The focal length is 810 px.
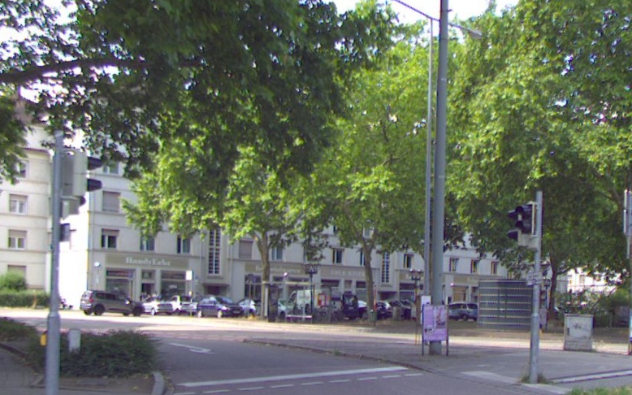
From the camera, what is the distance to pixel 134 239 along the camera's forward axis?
6839 cm

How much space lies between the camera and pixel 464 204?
4352 cm

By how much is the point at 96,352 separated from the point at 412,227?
3750 centimetres

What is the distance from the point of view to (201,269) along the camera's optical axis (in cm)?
7209

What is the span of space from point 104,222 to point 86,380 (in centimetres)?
5463

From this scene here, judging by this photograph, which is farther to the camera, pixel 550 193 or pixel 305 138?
pixel 550 193

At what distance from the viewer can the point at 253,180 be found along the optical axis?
5614 centimetres

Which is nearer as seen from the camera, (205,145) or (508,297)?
(205,145)

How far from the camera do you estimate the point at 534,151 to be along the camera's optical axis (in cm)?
3579

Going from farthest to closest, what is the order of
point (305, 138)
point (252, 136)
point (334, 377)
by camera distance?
point (252, 136)
point (305, 138)
point (334, 377)

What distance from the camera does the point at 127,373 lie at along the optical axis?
15.1 meters

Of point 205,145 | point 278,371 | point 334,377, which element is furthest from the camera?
point 205,145

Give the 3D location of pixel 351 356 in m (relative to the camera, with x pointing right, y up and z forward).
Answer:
(0.92, -3.99, 20.73)

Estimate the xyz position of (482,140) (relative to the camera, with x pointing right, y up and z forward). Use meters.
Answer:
(7.79, 2.54, 38.35)

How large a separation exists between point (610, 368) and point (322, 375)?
6277 mm

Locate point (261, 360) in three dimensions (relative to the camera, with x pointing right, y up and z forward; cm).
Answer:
(-132, -385, 1948)

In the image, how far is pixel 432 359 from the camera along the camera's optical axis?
1860cm

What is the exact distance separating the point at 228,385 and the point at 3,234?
6208 centimetres

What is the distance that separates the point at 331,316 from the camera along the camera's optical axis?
55342 mm

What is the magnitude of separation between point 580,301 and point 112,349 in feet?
133

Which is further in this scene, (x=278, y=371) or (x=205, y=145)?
(x=205, y=145)

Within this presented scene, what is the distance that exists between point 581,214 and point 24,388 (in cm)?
4316

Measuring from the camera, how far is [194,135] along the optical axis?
23541 mm
